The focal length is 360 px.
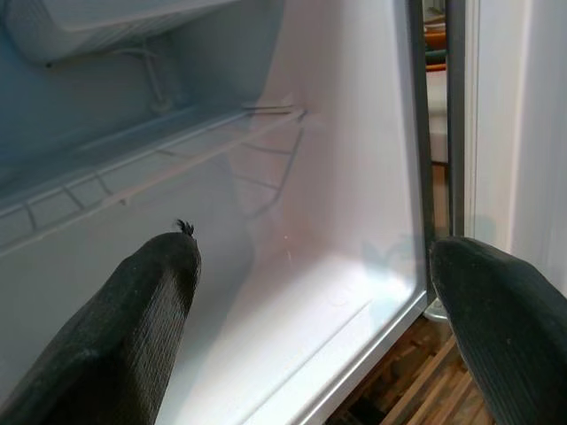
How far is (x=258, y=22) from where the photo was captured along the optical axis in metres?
0.335

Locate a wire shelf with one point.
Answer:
[151, 159]

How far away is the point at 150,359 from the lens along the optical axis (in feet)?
0.220

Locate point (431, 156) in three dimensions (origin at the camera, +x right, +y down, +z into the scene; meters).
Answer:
(0.112, -0.044, 0.282)

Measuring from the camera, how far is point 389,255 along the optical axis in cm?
35.8

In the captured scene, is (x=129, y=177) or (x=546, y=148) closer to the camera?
(x=546, y=148)

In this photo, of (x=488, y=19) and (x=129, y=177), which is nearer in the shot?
(x=488, y=19)

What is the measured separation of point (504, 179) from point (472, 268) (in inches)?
7.49

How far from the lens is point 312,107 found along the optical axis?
0.339m

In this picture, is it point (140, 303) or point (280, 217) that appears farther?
point (280, 217)

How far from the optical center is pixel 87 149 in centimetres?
42.4

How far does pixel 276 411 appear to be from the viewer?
0.277 meters

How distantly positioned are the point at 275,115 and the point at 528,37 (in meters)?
0.233

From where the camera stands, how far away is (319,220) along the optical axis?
0.415 metres

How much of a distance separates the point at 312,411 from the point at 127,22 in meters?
0.300

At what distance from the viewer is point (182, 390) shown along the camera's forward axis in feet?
1.025

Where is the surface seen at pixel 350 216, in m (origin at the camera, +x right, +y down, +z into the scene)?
(0.064, 0.005, 0.373)

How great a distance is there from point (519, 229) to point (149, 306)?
25.8 centimetres
